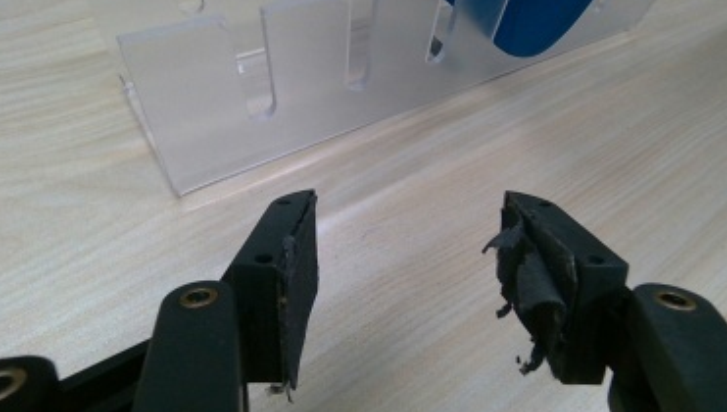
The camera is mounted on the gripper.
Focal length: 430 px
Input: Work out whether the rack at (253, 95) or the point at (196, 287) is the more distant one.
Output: The rack at (253, 95).
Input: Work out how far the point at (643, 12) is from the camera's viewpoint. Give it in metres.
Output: 0.261 m.
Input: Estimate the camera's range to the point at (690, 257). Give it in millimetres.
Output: 175 mm.
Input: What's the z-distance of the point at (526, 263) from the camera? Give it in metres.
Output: 0.087 m.
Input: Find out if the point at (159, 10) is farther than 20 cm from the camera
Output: No.
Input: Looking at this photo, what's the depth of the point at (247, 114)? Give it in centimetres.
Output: 14.2 cm.
